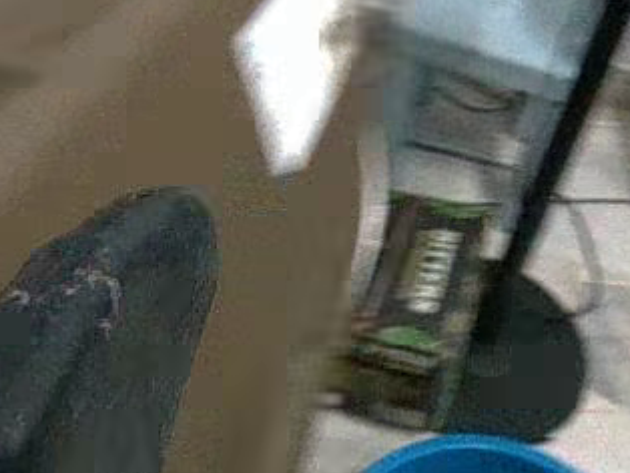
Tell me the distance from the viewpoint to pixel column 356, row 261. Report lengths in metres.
0.382
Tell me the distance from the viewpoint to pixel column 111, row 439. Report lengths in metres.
0.075
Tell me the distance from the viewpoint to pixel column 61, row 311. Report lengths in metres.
0.069
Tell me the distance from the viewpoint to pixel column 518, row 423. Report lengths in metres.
0.946
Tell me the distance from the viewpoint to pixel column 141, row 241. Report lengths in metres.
0.081
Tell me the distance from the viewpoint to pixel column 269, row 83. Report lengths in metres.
0.270
